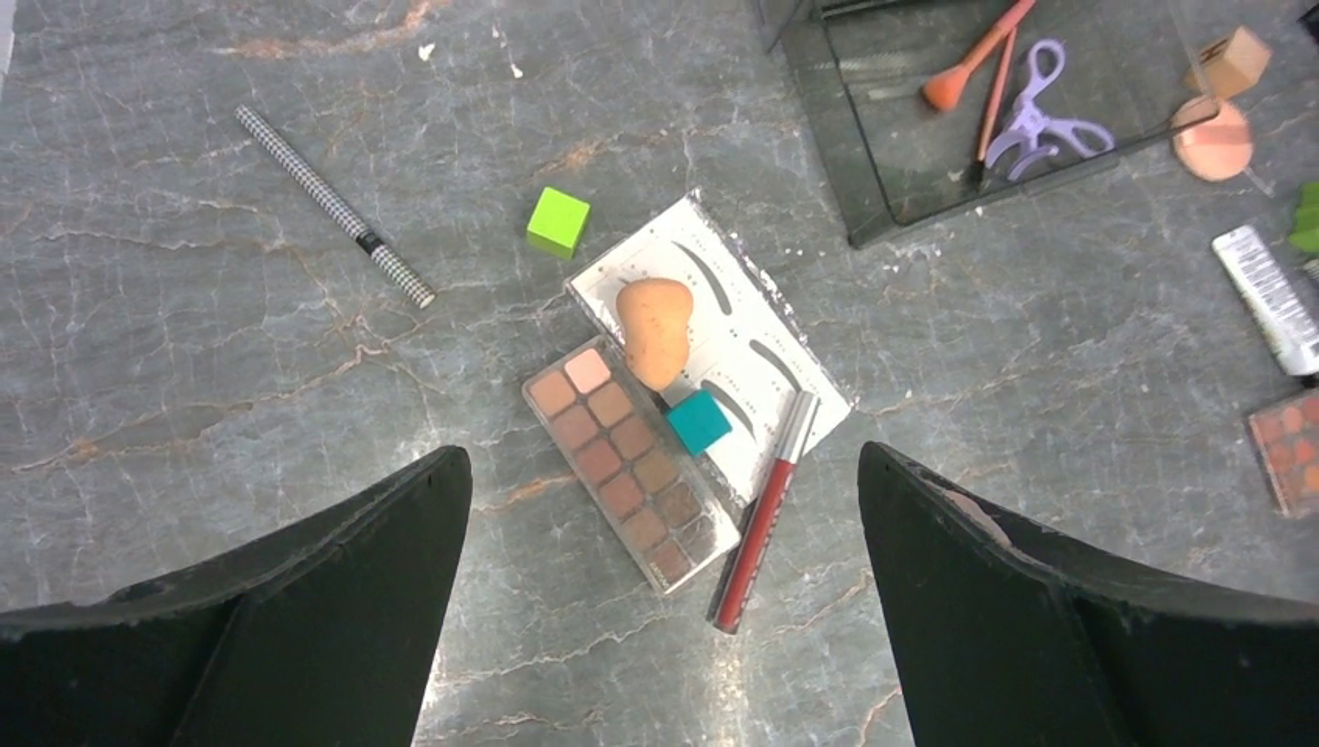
I need the length of the wider palette at column 593, row 405. Give it in mm. No need to be exact.
Maybe 129 mm.
Camera-to-lilac plastic scissors range, in mm? No need to be exact.
Approximately 403 mm.
distance the lilac plastic scissors at column 1032, row 123 and the wider palette at column 593, row 405
Give it in mm. No need to be exact.
It's about 313 mm.
How much is the width of the wider palette at column 593, row 405, in mm? No need to be exact.
About 51 mm across.
Camera distance of the wider palette at column 593, row 405, in mm? No need to be exact.
Maybe 345 mm.
